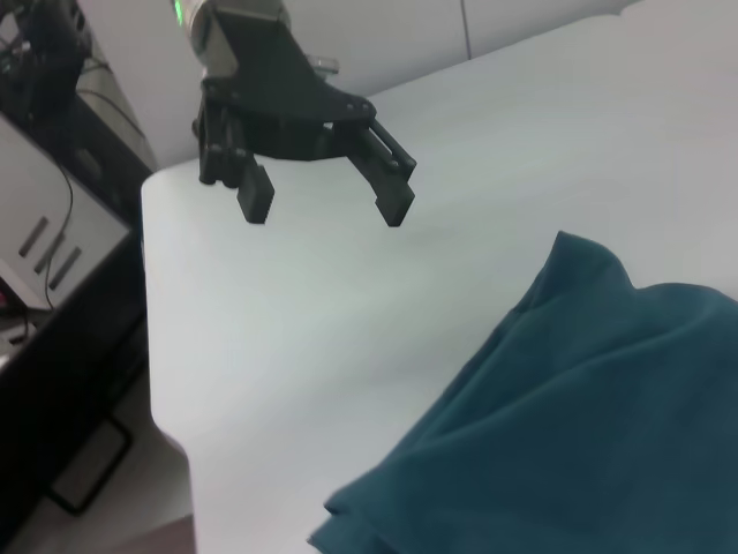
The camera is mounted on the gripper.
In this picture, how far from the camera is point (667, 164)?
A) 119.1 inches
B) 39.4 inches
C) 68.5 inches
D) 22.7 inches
D
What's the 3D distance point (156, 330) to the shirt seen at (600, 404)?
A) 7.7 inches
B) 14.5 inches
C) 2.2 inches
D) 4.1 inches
B
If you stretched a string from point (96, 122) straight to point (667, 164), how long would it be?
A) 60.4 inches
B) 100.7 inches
A
